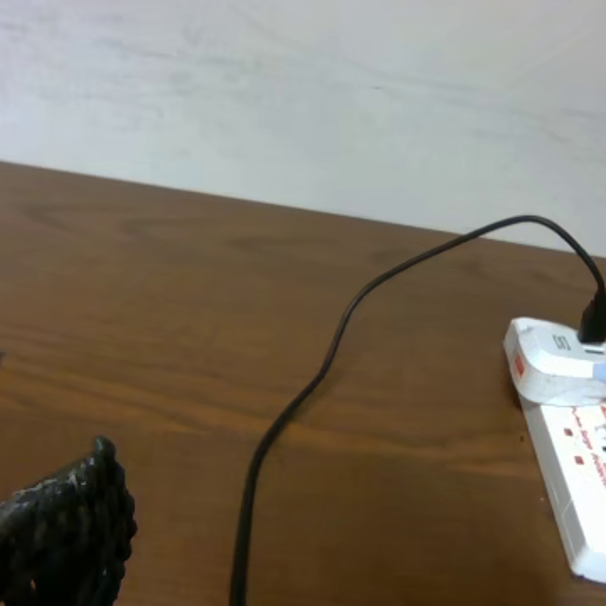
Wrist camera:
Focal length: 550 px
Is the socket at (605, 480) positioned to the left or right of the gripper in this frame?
My answer: right.
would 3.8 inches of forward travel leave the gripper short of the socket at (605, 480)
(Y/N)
Y
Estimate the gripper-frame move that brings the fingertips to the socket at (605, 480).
It's 4.6 inches right, 5.5 inches down and 6.1 inches forward in the gripper's frame.
